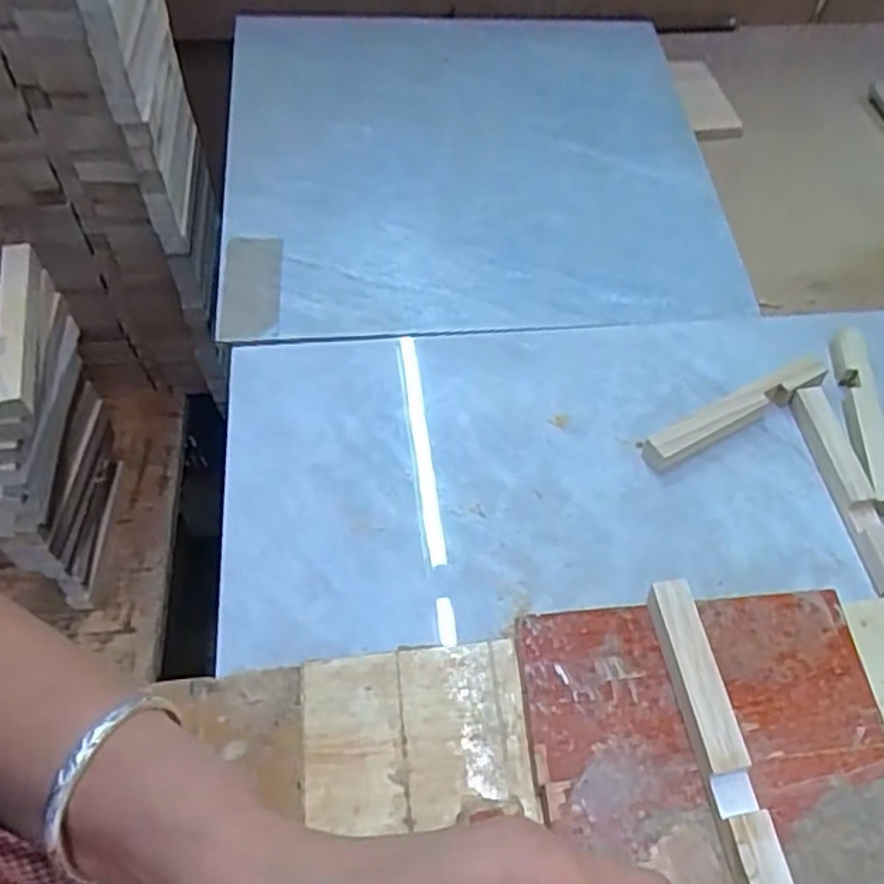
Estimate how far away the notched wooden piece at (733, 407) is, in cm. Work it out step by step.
Opposite edges: (644, 460), (825, 364)
Real size ≈ 13.8 cm
Size in pixels = √((825 − 644)² + (460 − 364)²) = 205 px
Focal length ≈ 790 px
Distance = focal length × real size / size in pixels = 790 × 13.8 / 205 = 53.2 cm
